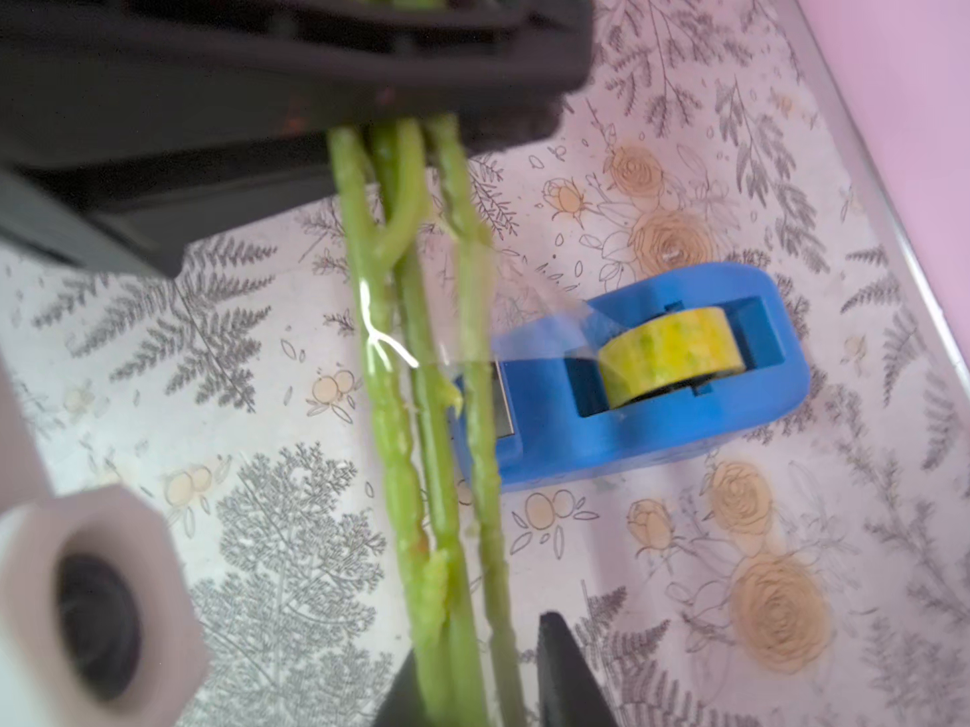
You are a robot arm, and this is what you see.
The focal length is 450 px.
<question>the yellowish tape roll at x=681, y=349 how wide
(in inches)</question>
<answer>0.8 inches.</answer>
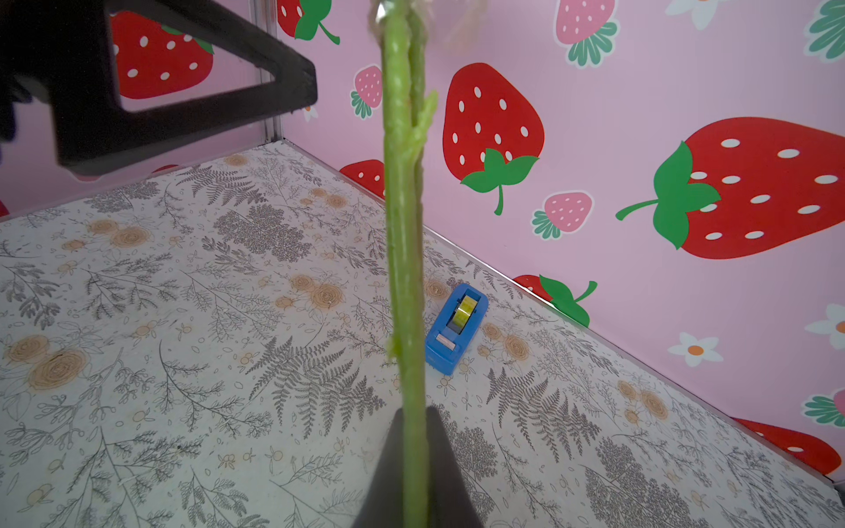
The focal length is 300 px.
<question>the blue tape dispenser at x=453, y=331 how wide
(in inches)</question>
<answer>2.1 inches.</answer>
